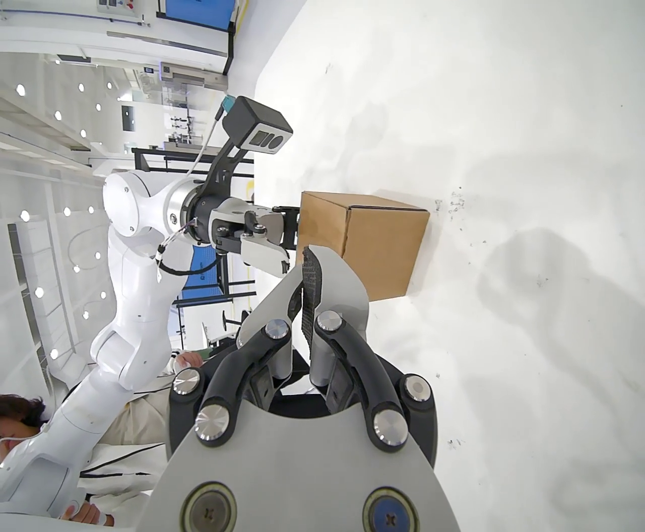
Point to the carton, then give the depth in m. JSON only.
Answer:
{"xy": [372, 247], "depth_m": 0.187}

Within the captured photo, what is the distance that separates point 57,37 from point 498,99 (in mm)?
4400

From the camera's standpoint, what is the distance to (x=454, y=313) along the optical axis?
0.595ft

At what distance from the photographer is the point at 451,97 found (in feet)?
0.552

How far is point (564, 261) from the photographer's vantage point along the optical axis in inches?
4.67

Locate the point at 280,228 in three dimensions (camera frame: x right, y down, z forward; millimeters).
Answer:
(-31, -33, 266)

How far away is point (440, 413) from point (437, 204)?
0.175 metres

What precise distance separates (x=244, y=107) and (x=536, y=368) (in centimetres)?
28.1

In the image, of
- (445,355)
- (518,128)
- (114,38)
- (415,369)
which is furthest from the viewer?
(114,38)

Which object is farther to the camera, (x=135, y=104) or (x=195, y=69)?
(x=135, y=104)

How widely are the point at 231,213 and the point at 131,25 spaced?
4273 millimetres

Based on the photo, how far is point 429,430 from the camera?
0.199ft

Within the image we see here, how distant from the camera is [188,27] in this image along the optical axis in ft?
9.912

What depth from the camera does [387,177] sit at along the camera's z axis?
23.5 cm

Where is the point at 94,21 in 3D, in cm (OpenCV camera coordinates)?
(-243.7, -273.9, 247.4)

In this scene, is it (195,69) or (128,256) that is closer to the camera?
(128,256)

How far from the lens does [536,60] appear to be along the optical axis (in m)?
0.119

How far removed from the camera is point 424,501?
0.046 meters
